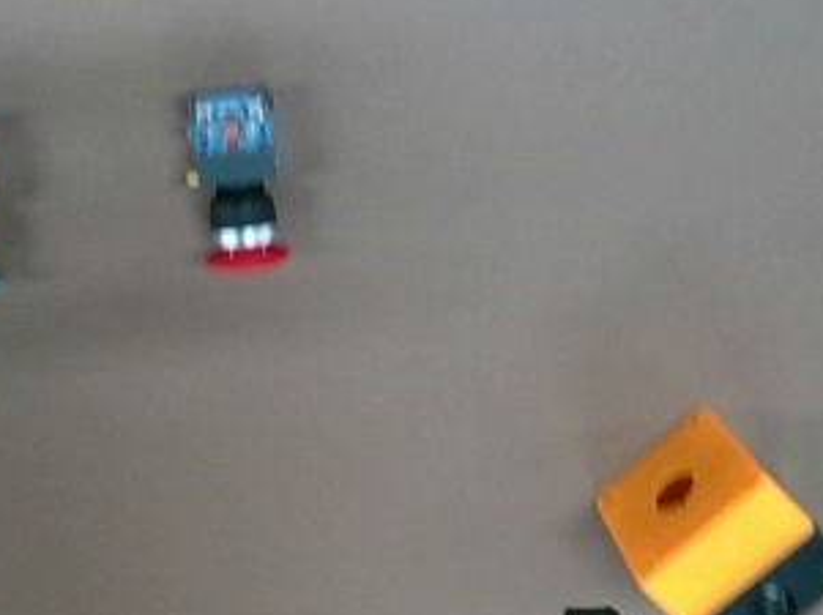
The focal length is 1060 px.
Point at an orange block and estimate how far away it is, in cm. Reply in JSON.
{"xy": [695, 515], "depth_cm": 45.6}
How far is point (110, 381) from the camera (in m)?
0.502
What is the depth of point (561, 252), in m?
0.487
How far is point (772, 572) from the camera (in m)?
0.448
